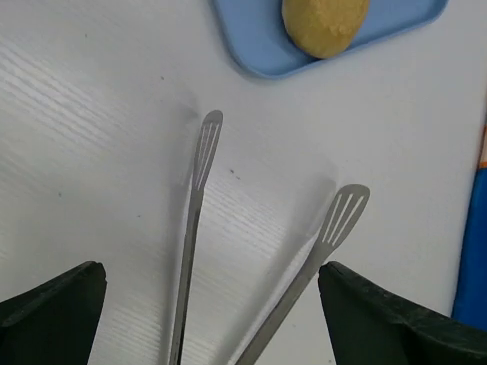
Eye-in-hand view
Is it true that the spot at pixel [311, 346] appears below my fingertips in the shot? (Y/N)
Y
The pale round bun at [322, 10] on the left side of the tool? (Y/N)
N
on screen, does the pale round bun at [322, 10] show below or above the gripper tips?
above
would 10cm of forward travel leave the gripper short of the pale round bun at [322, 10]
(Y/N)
Y
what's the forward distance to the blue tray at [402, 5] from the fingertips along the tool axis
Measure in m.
0.271m
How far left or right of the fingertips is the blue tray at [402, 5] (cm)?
15.6cm to the right
